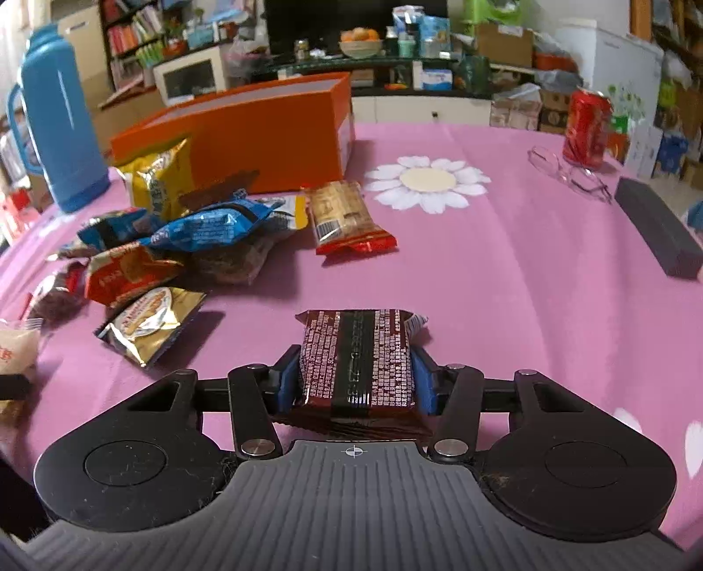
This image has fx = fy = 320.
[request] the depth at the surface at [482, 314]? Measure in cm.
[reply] About 18.8cm
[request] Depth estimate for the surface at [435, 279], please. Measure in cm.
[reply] About 21.6cm
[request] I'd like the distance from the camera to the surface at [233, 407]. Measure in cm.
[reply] About 7.2cm
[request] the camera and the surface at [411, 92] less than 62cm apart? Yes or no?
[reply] No
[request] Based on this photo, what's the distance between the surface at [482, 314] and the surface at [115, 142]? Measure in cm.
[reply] About 42.2cm
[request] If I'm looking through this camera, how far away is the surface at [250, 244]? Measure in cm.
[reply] About 22.1cm
